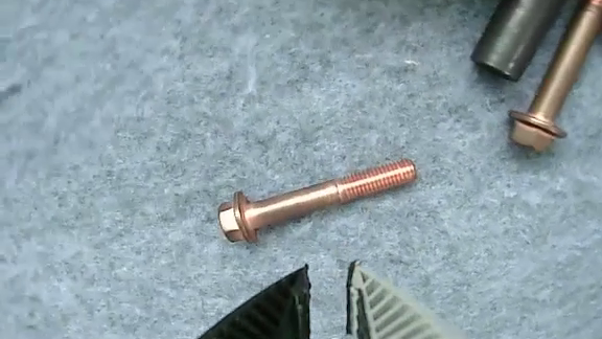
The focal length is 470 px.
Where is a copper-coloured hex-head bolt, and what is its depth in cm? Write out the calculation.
Pixel: (242, 217)
Edges: (220, 221), (401, 186)
Size in the image = √((401 - 220)² + (221 - 186)²) = 184 px
Physical size ≈ 7.0 cm
Distance from the camera = focal length × physical size / size in the image = 470 × 7.0 / 184 = 17.9 cm
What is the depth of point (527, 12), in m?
0.146
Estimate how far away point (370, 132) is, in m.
0.175
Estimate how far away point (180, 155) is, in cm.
18.2
